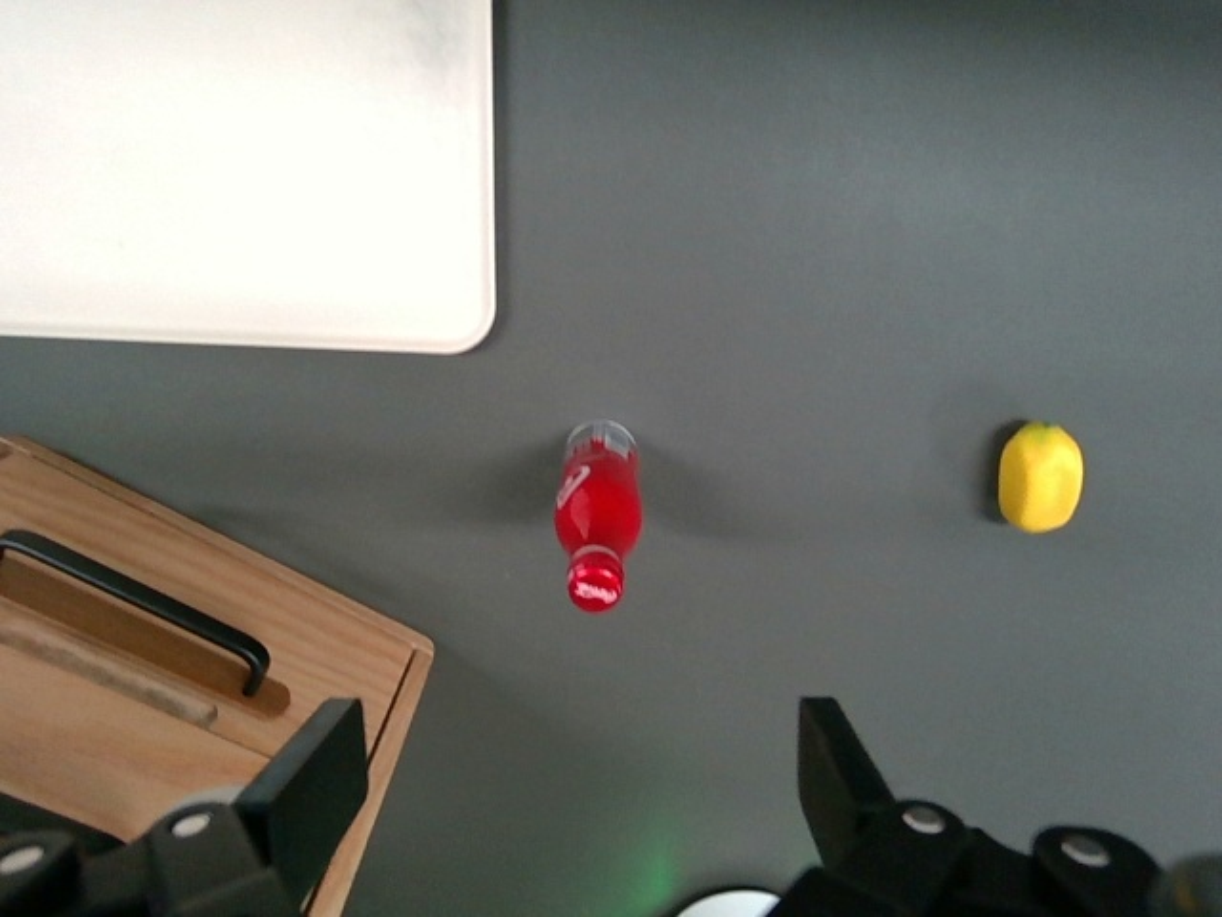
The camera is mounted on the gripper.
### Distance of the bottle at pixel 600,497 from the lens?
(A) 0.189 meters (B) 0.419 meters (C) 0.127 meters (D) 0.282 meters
B

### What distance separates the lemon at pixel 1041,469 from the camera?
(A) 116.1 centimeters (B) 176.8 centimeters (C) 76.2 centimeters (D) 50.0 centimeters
D

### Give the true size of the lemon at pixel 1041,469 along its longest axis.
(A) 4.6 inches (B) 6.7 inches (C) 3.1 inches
C

